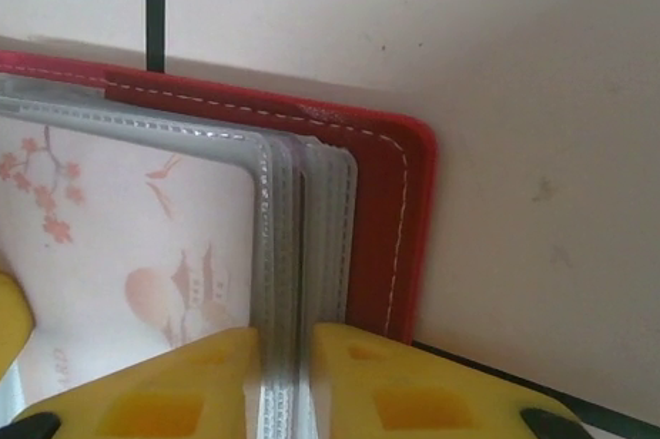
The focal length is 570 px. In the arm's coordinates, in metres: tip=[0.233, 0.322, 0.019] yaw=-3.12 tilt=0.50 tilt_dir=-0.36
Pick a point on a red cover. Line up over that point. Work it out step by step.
Red cover: at (394, 147)
Where the gripper would land: (287, 354)
Offset right in the picture ~ 0.016 m
Offset up in the picture ~ 0.036 m
Picture right, in the arm's axes = (cos(yaw), sin(yaw)) = (cos(-3.12), sin(-3.12)) = (-1.000, -0.022)
Picture up, in the arm's axes = (-sin(yaw), cos(yaw)) = (0.022, -1.000)
Move = offset right * picture right + offset up * picture up = 0.016 * (-1.000, -0.022) + 0.036 * (0.022, -1.000) = (-0.015, -0.036) m
Goal = tip + move = (0.233, 0.322) + (-0.015, -0.036) = (0.218, 0.286) m
Length of the move = sqrt((-0.015)**2 + (-0.036)**2) = 0.039 m
Lined up before the move (within 0.02 m)? 0.039 >= 0.02, so no
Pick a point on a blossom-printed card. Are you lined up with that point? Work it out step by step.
Blossom-printed card: at (124, 240)
Where the gripper would land: (287, 354)
Offset right in the picture ~ -0.030 m
Offset up in the picture ~ 0.016 m
Picture right, in the arm's axes = (cos(yaw), sin(yaw)) = (cos(-3.12), sin(-3.12)) = (-1.000, -0.022)
Picture up, in the arm's axes = (-sin(yaw), cos(yaw)) = (0.022, -1.000)
Move = offset right * picture right + offset up * picture up = -0.030 * (-1.000, -0.022) + 0.016 * (0.022, -1.000) = (0.030, -0.015) m
Goal = tip + move = (0.233, 0.322) + (0.030, -0.015) = (0.263, 0.307) m
Length of the move = sqrt(0.030**2 + (-0.015)**2) = 0.034 m
Lined up (within 0.02 m)? 0.034 >= 0.02, so no
